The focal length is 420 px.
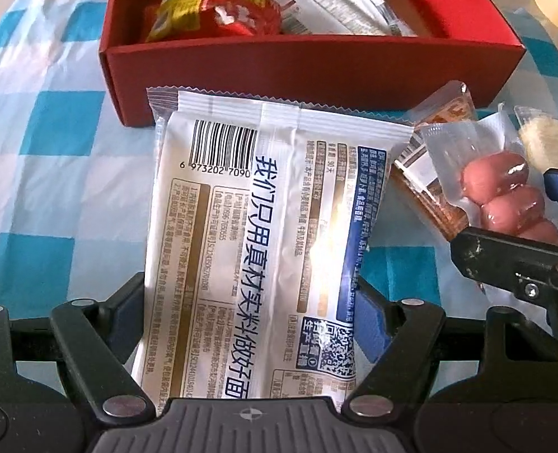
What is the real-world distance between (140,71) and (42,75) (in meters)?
0.115

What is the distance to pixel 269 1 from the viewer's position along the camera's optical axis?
25.9cm

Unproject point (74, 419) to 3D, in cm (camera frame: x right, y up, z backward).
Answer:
(-3.2, -3.2, -5.6)

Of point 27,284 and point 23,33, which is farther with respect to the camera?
point 23,33

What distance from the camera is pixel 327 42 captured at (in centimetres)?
20.9

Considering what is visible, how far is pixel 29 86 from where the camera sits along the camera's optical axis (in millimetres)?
251

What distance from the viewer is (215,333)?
130 millimetres

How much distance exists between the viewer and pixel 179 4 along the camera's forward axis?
227 millimetres

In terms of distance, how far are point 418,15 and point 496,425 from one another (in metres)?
0.367

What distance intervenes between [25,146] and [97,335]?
0.693ft

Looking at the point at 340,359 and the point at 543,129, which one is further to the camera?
the point at 543,129

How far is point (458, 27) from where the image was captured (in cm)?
29.7

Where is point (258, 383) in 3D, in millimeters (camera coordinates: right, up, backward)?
(-6, -52, -131)

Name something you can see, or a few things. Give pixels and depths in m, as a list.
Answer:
- red-yellow bag [212,15]: 0.223 m
- red box [306,66]: 0.225 m
- white noodle packet [252,233]: 0.133 m

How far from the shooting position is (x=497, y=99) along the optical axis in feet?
0.976

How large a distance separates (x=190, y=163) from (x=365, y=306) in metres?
0.072

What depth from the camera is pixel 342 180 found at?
133 mm

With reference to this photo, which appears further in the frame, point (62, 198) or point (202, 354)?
point (62, 198)
